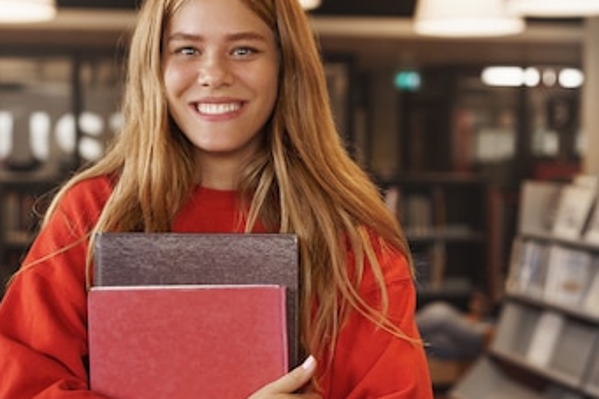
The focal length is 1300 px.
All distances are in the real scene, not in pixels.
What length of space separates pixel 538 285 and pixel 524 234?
0.40 meters

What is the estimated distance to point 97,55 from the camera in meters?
14.4

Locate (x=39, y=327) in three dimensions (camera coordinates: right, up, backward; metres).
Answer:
(-0.35, -0.17, -1.76)

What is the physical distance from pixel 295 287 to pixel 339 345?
4.5 inches

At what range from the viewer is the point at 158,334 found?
5.66 feet

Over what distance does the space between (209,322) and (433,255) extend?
8563mm

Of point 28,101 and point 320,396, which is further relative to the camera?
point 28,101

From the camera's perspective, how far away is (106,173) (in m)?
1.95

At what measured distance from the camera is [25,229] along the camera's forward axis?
9.36 meters

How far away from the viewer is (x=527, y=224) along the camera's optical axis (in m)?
7.30

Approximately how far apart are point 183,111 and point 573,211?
4970 millimetres

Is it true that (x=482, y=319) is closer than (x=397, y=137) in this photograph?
Yes

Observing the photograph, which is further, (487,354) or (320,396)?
(487,354)

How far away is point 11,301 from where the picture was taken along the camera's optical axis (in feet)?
5.86

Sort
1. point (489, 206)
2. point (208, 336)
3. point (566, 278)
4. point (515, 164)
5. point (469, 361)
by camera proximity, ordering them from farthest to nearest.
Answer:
point (515, 164)
point (489, 206)
point (469, 361)
point (566, 278)
point (208, 336)

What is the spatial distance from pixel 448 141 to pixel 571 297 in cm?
1103

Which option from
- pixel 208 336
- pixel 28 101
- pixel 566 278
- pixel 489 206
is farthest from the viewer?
pixel 28 101

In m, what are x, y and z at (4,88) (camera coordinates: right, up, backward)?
(-3.20, 1.20, -14.28)

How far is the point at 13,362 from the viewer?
1.74 m

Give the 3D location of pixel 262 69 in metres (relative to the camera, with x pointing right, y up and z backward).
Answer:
(-0.05, 0.19, -1.87)

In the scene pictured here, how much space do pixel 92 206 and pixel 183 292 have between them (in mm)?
251

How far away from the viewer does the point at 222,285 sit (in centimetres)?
173

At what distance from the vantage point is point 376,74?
17880 mm
